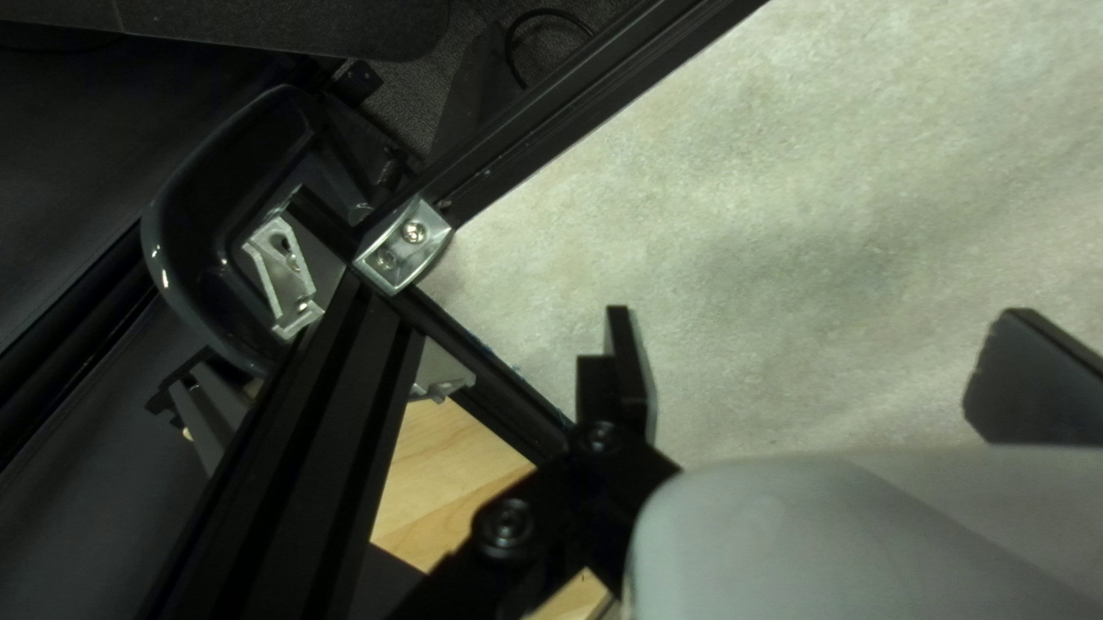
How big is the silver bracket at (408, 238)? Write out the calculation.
Actual size ≈ 3.5 cm
Edges: (369, 278), (436, 211)
Apparent size = √((436 - 369)² + (278 - 211)²) = 95 px
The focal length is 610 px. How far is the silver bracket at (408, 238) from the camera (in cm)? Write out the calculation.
Distance from the camera = focal length · actual size / apparent size = 610 · 3.5 / 95 = 22.5 cm
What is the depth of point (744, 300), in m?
0.253
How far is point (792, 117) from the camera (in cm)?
20.6
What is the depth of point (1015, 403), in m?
0.137
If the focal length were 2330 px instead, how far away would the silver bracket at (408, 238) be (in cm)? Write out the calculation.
Distance from the camera = focal length · actual size / apparent size = 2330 · 3.5 / 95 = 85.8 cm
